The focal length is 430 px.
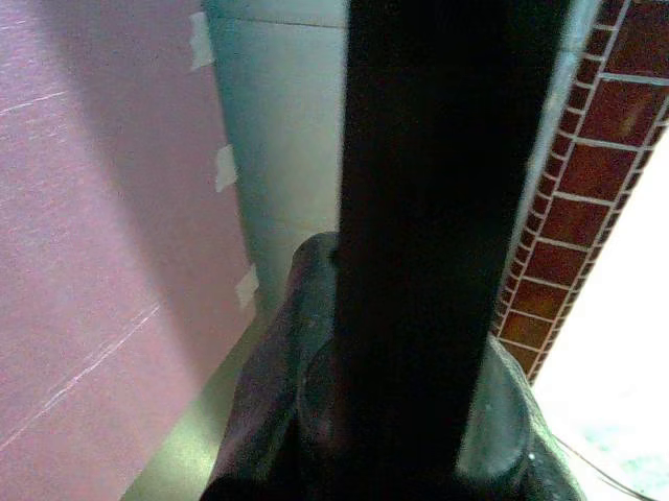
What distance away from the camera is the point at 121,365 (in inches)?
12.56

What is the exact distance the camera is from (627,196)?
0.338 metres

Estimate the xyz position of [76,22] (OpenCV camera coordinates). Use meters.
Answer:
(-0.137, -0.120, 0.226)

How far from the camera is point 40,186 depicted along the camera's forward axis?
0.747 ft

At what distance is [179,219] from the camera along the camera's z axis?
34.2 centimetres

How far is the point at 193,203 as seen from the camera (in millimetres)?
355

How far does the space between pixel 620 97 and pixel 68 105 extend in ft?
1.171

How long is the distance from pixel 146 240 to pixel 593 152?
0.347m

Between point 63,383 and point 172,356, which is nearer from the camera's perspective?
point 63,383

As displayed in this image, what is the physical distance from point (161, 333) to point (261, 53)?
273mm

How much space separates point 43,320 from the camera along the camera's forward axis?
9.81 inches

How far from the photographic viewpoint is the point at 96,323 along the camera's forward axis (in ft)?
0.943

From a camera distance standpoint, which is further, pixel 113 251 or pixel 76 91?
pixel 113 251

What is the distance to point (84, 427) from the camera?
0.299m

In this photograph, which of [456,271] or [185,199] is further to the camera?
[185,199]

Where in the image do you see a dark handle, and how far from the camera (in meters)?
[440, 241], 0.050 meters

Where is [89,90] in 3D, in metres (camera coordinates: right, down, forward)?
(-0.140, -0.090, 0.241)

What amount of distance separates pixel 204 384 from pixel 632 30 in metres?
0.474
